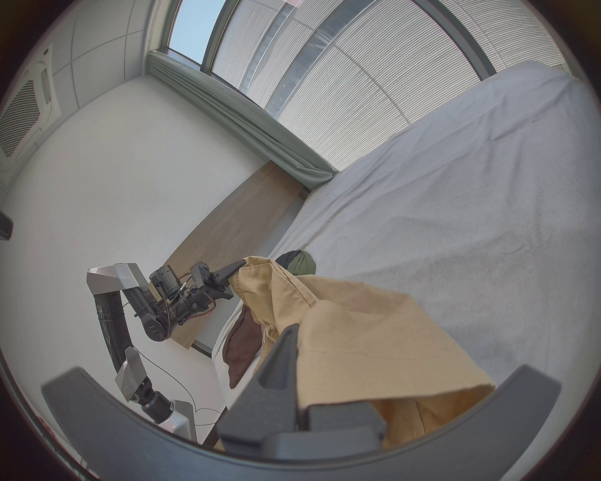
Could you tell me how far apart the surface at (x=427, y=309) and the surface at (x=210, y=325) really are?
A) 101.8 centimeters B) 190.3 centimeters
A
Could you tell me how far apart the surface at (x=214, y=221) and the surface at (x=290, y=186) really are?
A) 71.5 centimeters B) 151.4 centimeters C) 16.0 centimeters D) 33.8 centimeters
A
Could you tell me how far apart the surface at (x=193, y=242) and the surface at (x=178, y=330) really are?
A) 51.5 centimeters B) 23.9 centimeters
A
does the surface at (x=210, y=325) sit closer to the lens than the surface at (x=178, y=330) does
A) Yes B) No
B
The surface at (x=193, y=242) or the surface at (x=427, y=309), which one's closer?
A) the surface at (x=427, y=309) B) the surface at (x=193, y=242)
A
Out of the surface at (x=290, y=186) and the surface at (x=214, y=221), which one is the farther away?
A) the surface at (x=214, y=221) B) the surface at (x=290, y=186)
B
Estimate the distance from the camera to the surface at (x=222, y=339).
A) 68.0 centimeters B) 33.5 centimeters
A
